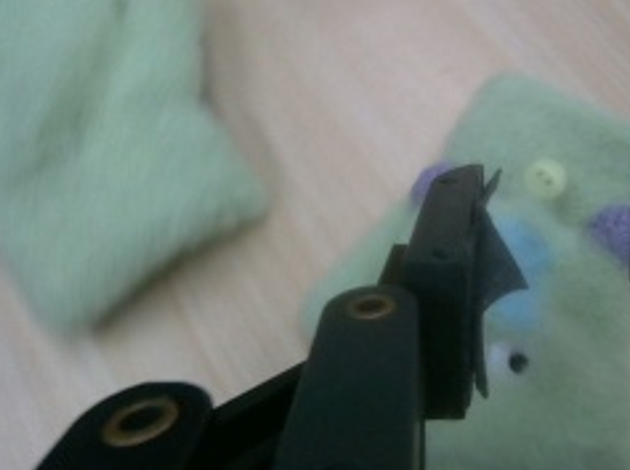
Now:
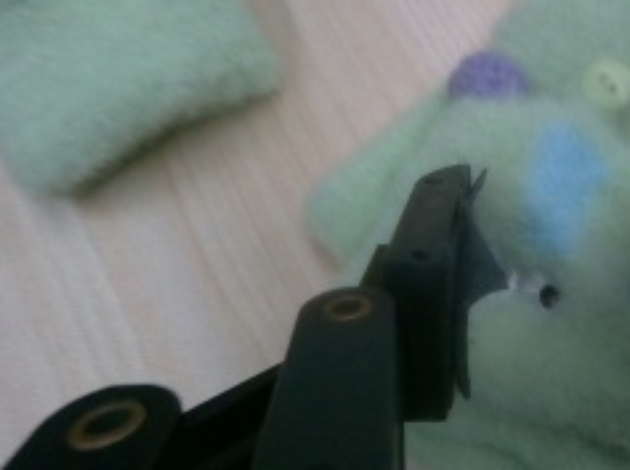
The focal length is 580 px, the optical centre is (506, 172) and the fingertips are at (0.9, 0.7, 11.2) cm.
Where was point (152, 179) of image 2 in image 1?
[161, 306]
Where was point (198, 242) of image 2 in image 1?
[204, 355]
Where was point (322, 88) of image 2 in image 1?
[305, 208]
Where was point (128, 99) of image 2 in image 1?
[140, 235]
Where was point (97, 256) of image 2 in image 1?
[115, 382]
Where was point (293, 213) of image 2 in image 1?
[288, 318]
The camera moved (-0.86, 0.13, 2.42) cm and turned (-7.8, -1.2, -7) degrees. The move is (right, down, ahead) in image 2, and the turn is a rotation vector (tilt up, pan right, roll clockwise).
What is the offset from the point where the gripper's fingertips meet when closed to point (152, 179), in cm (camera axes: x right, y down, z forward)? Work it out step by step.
Match in image 1: (161, 306)
Lens distortion: small
Without the rotation = (161, 306) rotated by (7.8, 1.2, 7) degrees = (174, 183)
Disparity in x = 174 - 152 = 22 px
Pixels from centre = 174 - 506 = -332 px
Depth = (focal length * move right - pixels from centre * move ahead) / disparity = (580 * (-0.86) - (-332) * 2.42) / 22 = (-498.8 - (-803.44)) / 22 = 304.64 / 22 = 13.8 cm
Right of the camera = (x - centre x) * depth / focal length = (152 - 506) * 13.8 / 580 = -8.4 cm
Down from the camera = (y - centre y) * depth / focal length = (179 - 172) * 13.8 / 580 = 0.2 cm
From the fingertips = (right, down, depth) - fingertips = (-8.4, 0.2, 13.8) - (0.9, 0.7, 11.2) = (-9.3, -0.5, 2.6) cm
Between the fingers? no
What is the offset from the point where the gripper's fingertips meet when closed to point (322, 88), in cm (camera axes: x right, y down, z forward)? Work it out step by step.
Match in image 1: (305, 208)
Lens distortion: small
Without the rotation = (305, 208) rotated by (7.8, 1.2, 7) degrees = (320, 105)
Disparity in y = 105 - 88 = 17 px
Pixels from centre = 105 - 172 = -67 px
Depth = (focal length * move down - pixels from centre * move ahead) / disparity = (580 * 0.13 - (-67) * 2.42) / 17 = (75.4 - (-162.14)) / 17 = 237.54 / 17 = 14.0 cm
Right of the camera = (x - centre x) * depth / focal length = (322 - 506) * 14.0 / 580 = -4.4 cm
Down from the camera = (y - centre y) * depth / focal length = (88 - 172) * 14.0 / 580 = -2.0 cm
From the fingertips = (right, down, depth) - fingertips = (-4.4, -2.0, 14.0) - (0.9, 0.7, 11.2) = (-5.3, -2.7, 2.8) cm
Between the fingers? no
